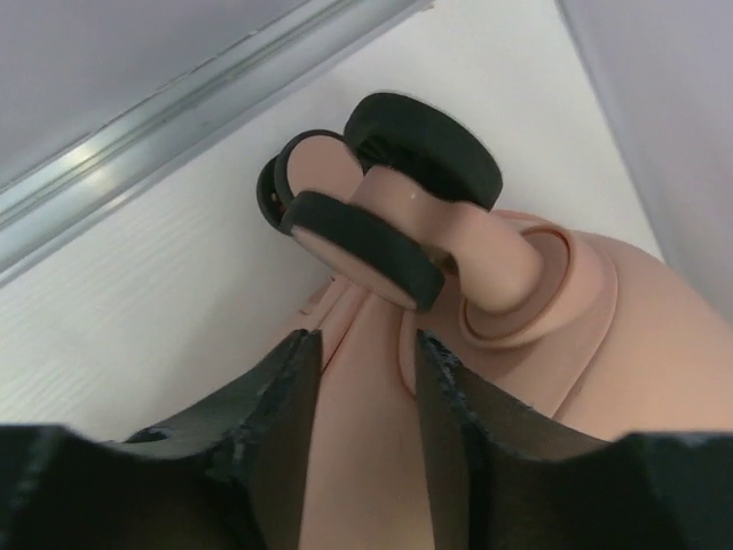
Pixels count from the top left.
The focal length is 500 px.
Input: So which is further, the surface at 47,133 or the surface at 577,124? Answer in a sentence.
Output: The surface at 577,124 is further.
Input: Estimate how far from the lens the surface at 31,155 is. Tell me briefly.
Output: Roughly 279 millimetres.
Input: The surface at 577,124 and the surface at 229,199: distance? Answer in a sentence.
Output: I'd say 299 millimetres.
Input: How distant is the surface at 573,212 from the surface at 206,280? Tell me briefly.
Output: Around 309 millimetres.
